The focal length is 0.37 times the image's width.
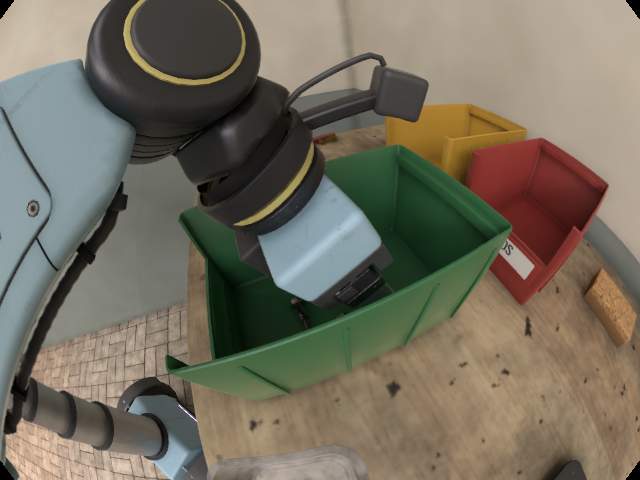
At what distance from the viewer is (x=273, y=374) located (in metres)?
0.13

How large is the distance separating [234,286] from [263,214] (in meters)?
0.20

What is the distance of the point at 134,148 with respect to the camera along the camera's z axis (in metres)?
0.07

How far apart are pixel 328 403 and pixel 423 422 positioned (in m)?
0.09

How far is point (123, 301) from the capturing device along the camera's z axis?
1.14 m

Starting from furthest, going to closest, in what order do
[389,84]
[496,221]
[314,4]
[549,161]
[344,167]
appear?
[314,4]
[549,161]
[344,167]
[496,221]
[389,84]

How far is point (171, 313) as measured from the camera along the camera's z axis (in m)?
1.29

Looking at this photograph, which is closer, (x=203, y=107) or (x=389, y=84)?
(x=203, y=107)

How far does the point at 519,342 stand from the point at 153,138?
328 millimetres

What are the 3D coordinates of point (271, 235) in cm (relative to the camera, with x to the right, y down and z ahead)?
(-2.3, -0.2, 11.1)

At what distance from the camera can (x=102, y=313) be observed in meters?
1.12

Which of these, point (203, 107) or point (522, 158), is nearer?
point (203, 107)

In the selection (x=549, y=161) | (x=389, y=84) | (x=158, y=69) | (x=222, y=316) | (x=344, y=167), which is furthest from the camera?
(x=549, y=161)

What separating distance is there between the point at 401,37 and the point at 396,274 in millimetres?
698

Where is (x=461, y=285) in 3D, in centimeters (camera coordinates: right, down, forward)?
(10.4, 3.3, 14.8)

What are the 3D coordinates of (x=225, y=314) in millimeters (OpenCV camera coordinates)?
(-93, 73, 209)

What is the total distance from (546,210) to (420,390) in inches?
15.52

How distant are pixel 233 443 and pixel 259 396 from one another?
64 mm

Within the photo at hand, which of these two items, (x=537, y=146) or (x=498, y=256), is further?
(x=537, y=146)

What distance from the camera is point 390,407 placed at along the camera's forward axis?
16.2 cm

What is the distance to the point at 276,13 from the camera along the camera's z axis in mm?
569

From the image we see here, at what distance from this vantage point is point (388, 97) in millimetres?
91

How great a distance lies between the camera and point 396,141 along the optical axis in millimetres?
377
